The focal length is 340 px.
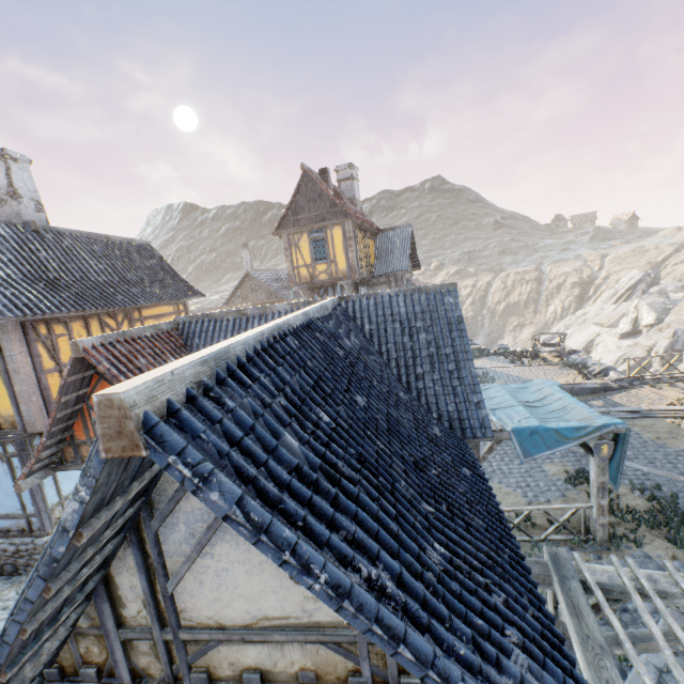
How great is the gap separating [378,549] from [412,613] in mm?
368

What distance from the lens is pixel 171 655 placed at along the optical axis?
9.94 ft

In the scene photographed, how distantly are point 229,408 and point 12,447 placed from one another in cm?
1082

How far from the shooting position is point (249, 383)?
2.60 m

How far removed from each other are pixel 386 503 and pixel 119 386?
208 centimetres

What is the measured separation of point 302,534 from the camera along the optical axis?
75.7 inches

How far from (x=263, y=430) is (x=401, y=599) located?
52.4 inches

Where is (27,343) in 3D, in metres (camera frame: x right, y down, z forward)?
(-8.18, 0.04, 8.89)

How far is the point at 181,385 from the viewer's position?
200cm

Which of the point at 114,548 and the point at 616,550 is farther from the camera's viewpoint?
the point at 616,550

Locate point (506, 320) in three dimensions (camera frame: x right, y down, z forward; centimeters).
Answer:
(2919, -390, 6084)

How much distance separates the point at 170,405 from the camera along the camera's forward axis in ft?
6.09

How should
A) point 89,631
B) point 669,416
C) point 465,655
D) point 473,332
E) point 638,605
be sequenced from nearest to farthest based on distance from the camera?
point 465,655, point 89,631, point 638,605, point 669,416, point 473,332

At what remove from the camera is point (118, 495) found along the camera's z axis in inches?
82.8

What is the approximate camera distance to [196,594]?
2873 mm

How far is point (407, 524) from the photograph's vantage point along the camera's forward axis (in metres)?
2.86

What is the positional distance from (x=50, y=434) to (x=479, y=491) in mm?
8490

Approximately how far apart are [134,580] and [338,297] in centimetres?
717

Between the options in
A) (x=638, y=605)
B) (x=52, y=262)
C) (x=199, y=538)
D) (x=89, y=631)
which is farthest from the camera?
(x=52, y=262)

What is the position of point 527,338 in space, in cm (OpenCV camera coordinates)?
(2974, -60, 5484)

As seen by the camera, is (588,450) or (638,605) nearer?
(638,605)

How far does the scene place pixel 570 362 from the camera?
21453 mm

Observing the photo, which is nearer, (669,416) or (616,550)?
(616,550)
